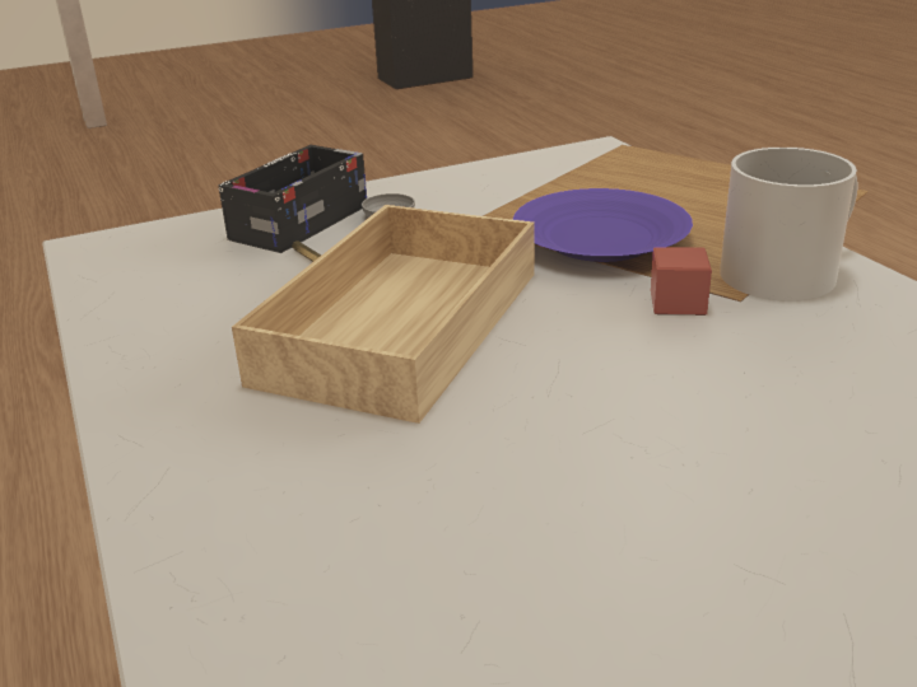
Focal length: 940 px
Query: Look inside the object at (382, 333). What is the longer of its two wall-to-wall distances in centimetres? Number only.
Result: 22.6
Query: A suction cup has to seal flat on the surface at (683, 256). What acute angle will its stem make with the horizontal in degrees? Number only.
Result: 90
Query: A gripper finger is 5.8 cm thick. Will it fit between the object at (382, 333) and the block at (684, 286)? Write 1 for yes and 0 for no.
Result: 1
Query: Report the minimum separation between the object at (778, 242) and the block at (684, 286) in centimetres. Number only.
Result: 2.6
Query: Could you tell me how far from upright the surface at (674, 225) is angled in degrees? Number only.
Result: 64
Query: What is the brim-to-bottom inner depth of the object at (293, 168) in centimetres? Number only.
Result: 4.9
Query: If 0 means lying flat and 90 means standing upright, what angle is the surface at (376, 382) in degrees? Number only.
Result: 90
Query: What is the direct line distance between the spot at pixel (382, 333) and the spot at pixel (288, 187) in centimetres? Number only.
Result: 21.4
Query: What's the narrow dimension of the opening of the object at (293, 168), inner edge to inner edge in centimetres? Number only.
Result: 5.4
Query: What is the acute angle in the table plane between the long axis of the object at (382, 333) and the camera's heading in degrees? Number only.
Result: 24
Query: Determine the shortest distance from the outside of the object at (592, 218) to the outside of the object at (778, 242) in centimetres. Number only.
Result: 3.4
